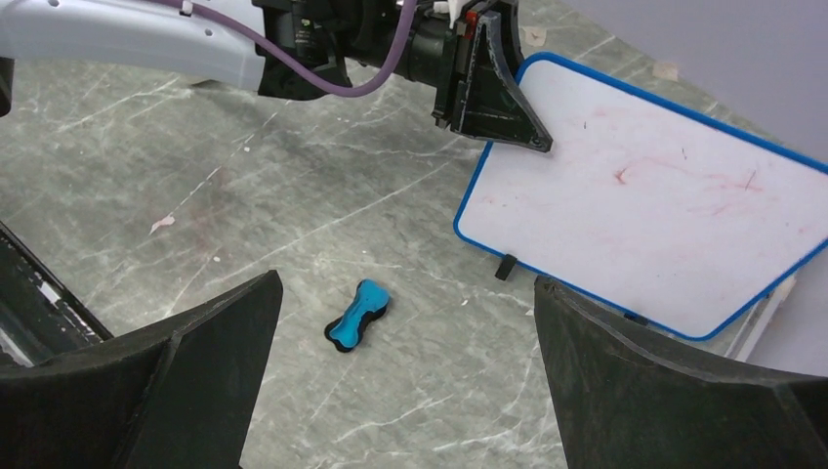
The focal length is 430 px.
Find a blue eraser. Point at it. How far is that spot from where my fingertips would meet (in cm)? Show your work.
Where the fingertips would meet: at (405, 286), depth ≈ 14.9 cm
Blue eraser: at (366, 310), depth ≈ 45.5 cm
Ahead = object depth − fingertip depth = 45.5 − 14.9 = 30.6 cm
Right of the fingertips ≈ -5.3 cm
Down from the fingertips ≈ 6.5 cm
Total distance = √(ahead² + right² + down²) = √(30.6² + (-5.3)² + 6.5²) = 31.7 cm
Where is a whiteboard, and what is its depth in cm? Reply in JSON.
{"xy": [665, 212], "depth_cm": 37.9}
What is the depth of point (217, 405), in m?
0.106
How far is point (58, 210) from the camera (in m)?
0.508
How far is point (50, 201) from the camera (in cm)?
51.1
